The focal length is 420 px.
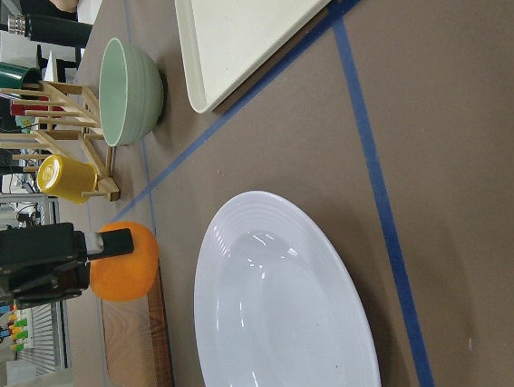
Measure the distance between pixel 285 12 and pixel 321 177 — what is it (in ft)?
0.42

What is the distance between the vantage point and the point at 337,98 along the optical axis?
10.98 inches

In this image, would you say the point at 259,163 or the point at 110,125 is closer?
the point at 259,163

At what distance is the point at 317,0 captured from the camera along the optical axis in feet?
0.90

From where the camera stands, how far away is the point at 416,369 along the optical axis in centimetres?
23.5

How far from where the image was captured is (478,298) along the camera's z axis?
203mm

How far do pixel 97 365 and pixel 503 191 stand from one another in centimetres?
91.6

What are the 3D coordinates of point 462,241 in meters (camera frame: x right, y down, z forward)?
(0.104, 0.024, 0.209)

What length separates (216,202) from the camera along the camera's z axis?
425mm

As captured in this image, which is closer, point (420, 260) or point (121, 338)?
point (420, 260)

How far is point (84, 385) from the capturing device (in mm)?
1040

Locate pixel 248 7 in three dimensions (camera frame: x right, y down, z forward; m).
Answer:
(-0.008, -0.159, 0.358)

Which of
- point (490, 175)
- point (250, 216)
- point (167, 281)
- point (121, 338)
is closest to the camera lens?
point (490, 175)

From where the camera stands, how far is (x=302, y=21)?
292 millimetres

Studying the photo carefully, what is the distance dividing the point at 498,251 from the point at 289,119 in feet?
0.58

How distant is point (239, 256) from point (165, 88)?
0.28m

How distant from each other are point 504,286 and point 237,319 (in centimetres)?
22.2

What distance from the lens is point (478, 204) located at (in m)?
0.20

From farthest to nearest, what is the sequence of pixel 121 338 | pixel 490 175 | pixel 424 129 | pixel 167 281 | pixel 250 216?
pixel 121 338, pixel 167 281, pixel 250 216, pixel 424 129, pixel 490 175

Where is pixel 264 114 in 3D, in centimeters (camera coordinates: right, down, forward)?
(0.6, -6.7, 35.0)

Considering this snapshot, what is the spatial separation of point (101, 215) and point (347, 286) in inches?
27.18

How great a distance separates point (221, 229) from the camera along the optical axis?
353 mm

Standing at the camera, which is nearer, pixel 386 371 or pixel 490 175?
pixel 490 175
